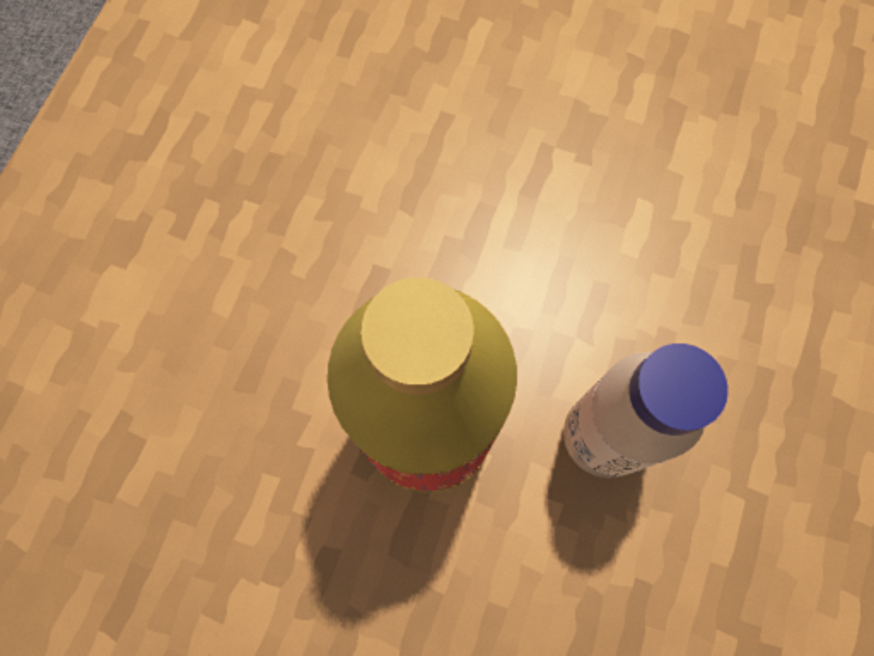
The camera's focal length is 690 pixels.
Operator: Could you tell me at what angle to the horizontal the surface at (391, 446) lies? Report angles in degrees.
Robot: 60
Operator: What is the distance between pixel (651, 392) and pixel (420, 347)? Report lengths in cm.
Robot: 9
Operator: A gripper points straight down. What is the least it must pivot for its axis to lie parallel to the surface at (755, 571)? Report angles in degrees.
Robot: 90
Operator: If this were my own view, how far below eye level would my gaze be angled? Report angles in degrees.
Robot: 73
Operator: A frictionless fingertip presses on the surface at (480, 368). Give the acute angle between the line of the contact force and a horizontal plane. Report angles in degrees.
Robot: 30
